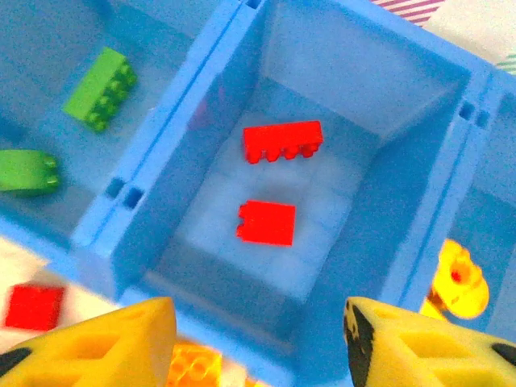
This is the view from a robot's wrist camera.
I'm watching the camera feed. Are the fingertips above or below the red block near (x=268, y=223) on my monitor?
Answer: below
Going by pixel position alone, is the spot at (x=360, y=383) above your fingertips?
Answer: no
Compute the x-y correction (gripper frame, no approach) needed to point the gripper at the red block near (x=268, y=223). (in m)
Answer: right by 0.008, then down by 0.054
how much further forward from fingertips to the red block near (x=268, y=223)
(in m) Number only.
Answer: 0.139
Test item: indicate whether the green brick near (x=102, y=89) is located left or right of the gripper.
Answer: left
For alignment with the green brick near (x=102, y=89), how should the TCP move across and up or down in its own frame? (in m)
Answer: left by 0.122, then up by 0.038
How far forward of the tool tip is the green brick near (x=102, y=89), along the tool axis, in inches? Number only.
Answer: 7.5
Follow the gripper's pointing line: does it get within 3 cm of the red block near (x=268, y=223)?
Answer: no
